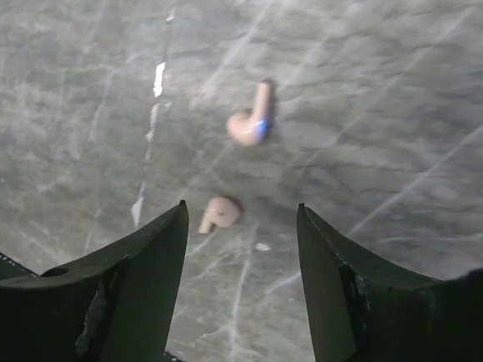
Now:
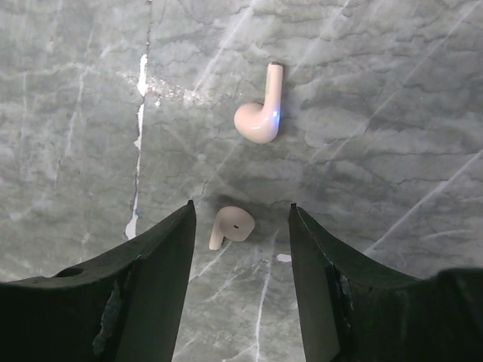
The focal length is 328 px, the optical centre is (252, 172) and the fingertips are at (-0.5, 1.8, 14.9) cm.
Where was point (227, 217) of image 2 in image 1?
[217, 206]
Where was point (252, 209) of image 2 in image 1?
[238, 201]
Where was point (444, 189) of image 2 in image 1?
[397, 200]
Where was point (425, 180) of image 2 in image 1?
[381, 191]
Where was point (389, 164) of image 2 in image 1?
[353, 174]
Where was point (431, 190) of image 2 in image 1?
[387, 200]
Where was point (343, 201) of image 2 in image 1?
[314, 202]
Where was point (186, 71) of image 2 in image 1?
[194, 81]
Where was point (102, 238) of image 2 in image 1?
[112, 214]
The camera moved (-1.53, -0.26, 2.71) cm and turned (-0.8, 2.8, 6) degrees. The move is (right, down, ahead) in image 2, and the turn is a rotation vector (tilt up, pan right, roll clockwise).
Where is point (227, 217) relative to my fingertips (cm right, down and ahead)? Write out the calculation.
Same point in image 1: (217, 206)
Lens distortion: small
Without the rotation = (217, 206) rotated by (0.8, -2.8, -6) degrees = (204, 206)
Parallax in x = 204 - 227 = -23 px
Pixels from centre = 204 - 252 = -48 px
Depth = (focal length * move right - pixels from centre * move ahead) / parallax = (328 * (-1.53) - (-48) * 2.71) / (-23) = (-501.84 - (-130.08)) / (-23) = -371.76 / (-23) = 16.2 cm
Right of the camera = (x - centre x) * depth / focal length = (227 - 252) * 16.2 / 328 = -1.2 cm
Down from the camera = (y - centre y) * depth / focal length = (217 - 172) * 16.2 / 328 = 2.2 cm
From the fingertips = (right, down, depth) - fingertips = (-1.2, 2.2, 16.2) - (-0.5, 1.8, 14.9) = (-0.7, 0.4, 1.3) cm
Between the fingers? maybe
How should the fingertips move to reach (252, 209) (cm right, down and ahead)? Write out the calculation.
Same point in image 1: (238, 201)
Lens distortion: small
Without the rotation = (238, 201) rotated by (0.8, -2.8, -6) degrees = (225, 199)
Parallax in x = 225 - 252 = -27 px
Pixels from centre = 225 - 252 = -27 px
Depth = (focal length * move right - pixels from centre * move ahead) / parallax = (328 * (-1.53) - (-27) * 2.71) / (-27) = (-501.84 - (-73.17)) / (-27) = -428.67 / (-27) = 15.9 cm
Right of the camera = (x - centre x) * depth / focal length = (252 - 252) * 15.9 / 328 = 0.0 cm
Down from the camera = (y - centre y) * depth / focal length = (209 - 172) * 15.9 / 328 = 1.8 cm
From the fingertips = (right, down, depth) - fingertips = (0.0, 1.8, 15.9) - (-0.5, 1.8, 14.9) = (0.5, 0.0, 1.0) cm
Between the fingers? maybe
